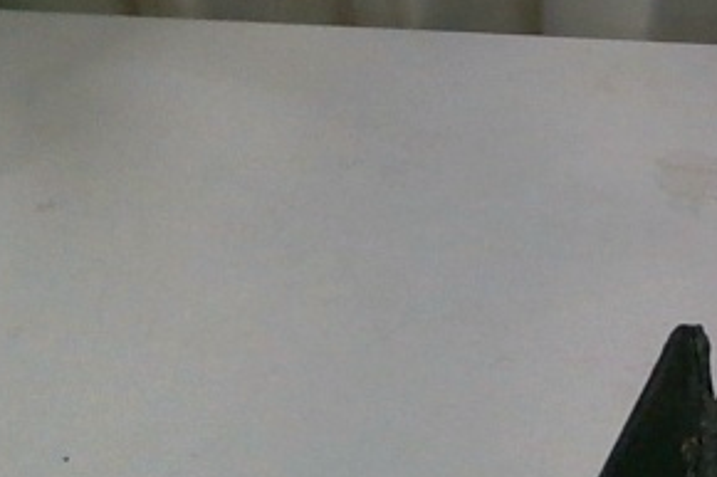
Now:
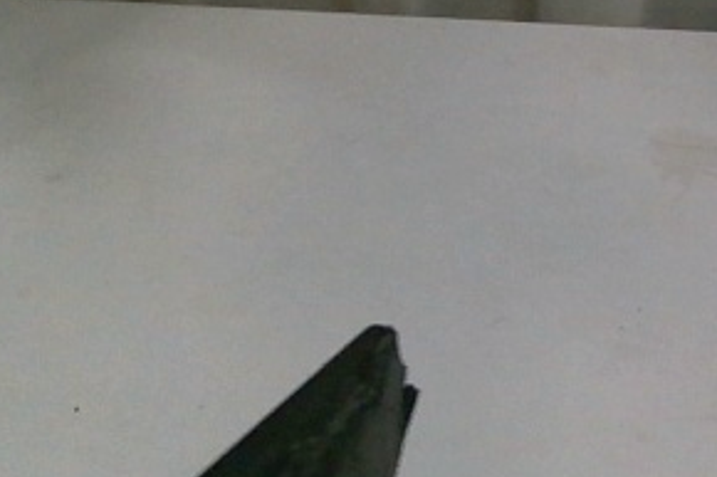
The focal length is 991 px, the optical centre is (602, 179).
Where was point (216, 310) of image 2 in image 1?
[210, 348]
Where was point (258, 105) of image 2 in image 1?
[255, 125]
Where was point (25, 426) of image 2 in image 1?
[13, 476]
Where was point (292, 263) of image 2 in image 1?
[289, 297]
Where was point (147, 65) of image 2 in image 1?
[142, 83]
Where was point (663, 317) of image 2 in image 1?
hidden
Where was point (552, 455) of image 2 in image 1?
out of view
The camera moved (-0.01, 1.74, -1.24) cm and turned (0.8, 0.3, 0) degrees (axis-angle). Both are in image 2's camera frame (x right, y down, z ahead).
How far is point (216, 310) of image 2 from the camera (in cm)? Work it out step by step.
In image 1: (210, 348)
Lens distortion: small
Without the rotation = (210, 348) rotated by (-0.8, -0.3, 0) degrees = (203, 363)
Parallax in y = 363 - 310 = 53 px
Pixels from centre = 363 - 179 = 184 px
Depth = (focal length * move down - pixels from centre * move ahead) / parallax = (991 * 1.74 - 184 * (-1.24)) / 53 = (1724.34 - (-228.16)) / 53 = 1952.5 / 53 = 36.8 cm
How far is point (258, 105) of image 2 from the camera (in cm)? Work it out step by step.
In image 1: (255, 125)
Lens distortion: small
Without the rotation = (255, 125) rotated by (-0.8, -0.3, 0) degrees = (249, 139)
Parallax in y = 139 - 105 = 34 px
Pixels from centre = 139 - 179 = -40 px
Depth = (focal length * move down - pixels from centre * move ahead) / parallax = (991 * 1.74 - (-40) * (-1.24)) / 34 = (1724.34 - 49.6) / 34 = 1674.74 / 34 = 49.3 cm
